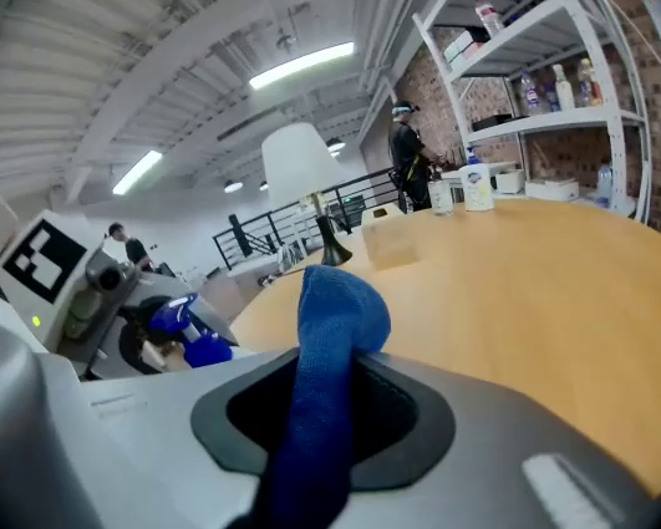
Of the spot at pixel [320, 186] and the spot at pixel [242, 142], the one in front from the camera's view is the spot at pixel [320, 186].
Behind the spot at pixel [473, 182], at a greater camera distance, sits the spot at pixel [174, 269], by 114.6in.
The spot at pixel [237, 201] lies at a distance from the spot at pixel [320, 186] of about 190.7in.
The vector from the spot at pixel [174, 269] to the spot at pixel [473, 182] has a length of 187.7in.
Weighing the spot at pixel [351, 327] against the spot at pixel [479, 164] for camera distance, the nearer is the spot at pixel [351, 327].
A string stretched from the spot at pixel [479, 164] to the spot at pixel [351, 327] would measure 24.3in.
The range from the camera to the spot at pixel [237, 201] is 171.6in.
